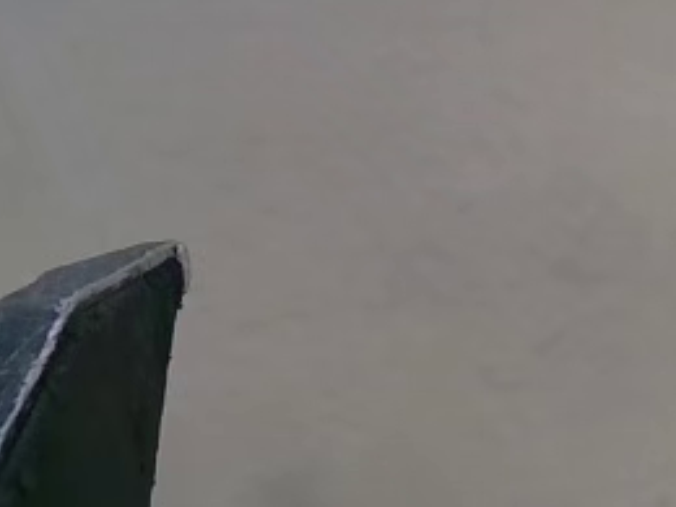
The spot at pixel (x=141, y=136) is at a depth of 0.173 metres.
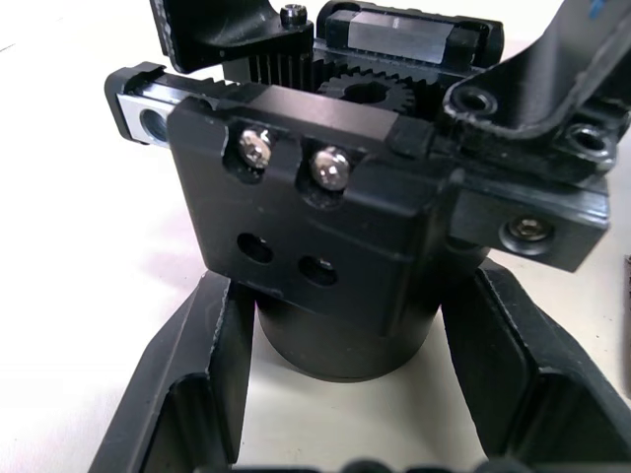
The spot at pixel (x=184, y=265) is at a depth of 0.114 metres.
